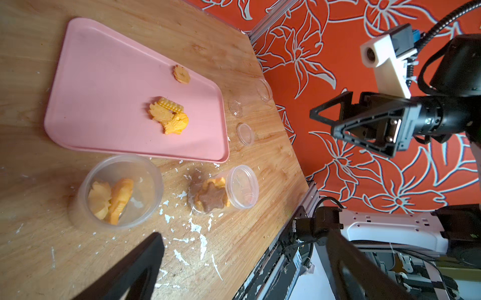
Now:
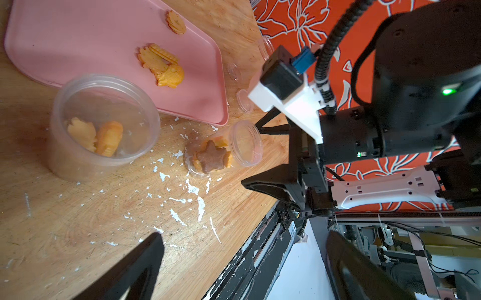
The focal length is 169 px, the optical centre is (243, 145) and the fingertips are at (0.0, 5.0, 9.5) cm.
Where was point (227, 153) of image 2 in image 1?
[226, 194]
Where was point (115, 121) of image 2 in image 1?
[127, 178]
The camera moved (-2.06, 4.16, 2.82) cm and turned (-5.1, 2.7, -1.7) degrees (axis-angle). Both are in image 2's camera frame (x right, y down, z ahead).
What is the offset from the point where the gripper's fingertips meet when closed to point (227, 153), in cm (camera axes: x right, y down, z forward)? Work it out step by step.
In image 1: (226, 194)
Lens distortion: small, but non-square pixels can throw off triangulation
Depth ≈ 26.2 cm
Right of the camera = (x - centre x) * depth / focal length = (227 - 243) * 26.2 / 169 = -2.5 cm
Down from the camera = (y - centre y) * depth / focal length = (153 - 145) * 26.2 / 169 = 1.2 cm
Offset = (right, down, depth) - fingertips = (-2.5, 1.2, 26.2) - (0.0, 5.0, 9.5) = (-2.5, -3.8, 16.7) cm
Is that point where the fingertips would close? no
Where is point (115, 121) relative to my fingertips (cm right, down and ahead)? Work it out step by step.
In image 1: (127, 178)
Lens distortion: small, but non-square pixels can throw off triangulation
Depth ≈ 18.1 cm
Right of the camera ≈ -13.8 cm
Down from the camera ≈ -2.4 cm
Offset = (right, down, depth) - fingertips = (-13.8, -2.4, 18.1) - (0.0, 5.0, 9.5) = (-13.8, -7.4, 8.6) cm
Is that point where the fingertips would close? no
